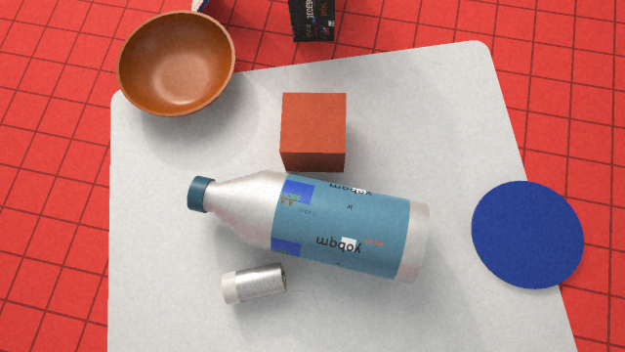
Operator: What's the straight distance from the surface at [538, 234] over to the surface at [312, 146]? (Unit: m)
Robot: 0.212
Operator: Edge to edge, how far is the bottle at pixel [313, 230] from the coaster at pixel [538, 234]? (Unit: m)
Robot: 0.050
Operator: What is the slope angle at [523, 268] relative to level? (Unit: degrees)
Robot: 0
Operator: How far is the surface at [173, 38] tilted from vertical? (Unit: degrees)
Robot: 52
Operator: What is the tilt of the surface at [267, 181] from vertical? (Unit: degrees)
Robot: 59
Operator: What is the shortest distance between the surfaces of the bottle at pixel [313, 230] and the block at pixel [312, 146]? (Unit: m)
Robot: 0.011
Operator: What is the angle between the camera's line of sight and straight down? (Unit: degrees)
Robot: 17
